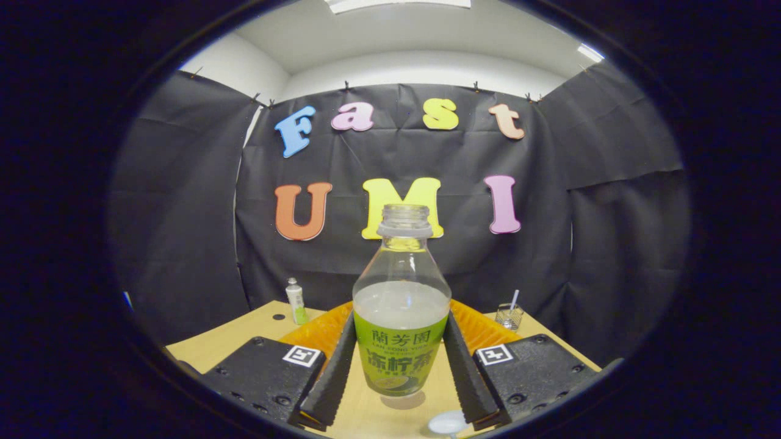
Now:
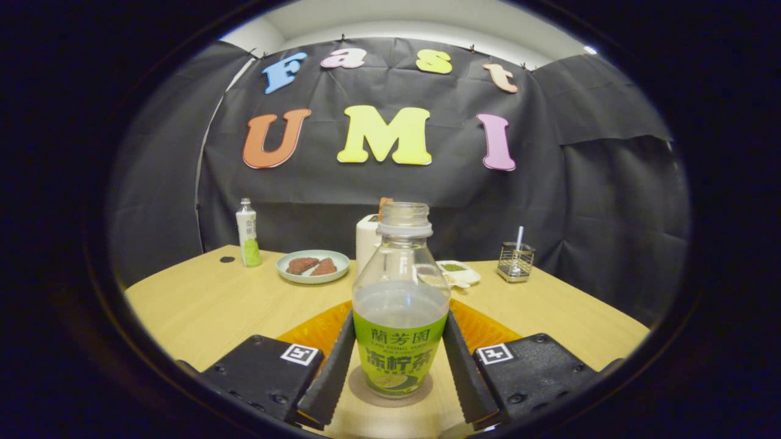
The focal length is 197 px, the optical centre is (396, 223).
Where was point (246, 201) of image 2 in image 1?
[293, 281]
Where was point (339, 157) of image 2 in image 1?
[363, 234]
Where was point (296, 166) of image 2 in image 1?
[326, 240]
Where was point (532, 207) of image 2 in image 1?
[537, 258]
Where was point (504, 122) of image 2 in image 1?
[510, 180]
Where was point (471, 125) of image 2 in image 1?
[480, 190]
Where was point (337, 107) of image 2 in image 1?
[355, 179]
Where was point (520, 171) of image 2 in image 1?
[526, 227]
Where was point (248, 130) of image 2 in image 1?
[276, 199]
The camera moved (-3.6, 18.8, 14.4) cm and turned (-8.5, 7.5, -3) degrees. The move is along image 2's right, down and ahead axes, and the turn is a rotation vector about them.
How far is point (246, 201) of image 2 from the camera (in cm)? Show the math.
Match in image 1: (293, 281)
Lens distortion: too large to triangulate
Estimated depth ~ 41.4 cm
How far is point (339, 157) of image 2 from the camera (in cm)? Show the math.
Match in image 1: (363, 234)
Lens distortion: too large to triangulate
Estimated depth ~ 64.0 cm
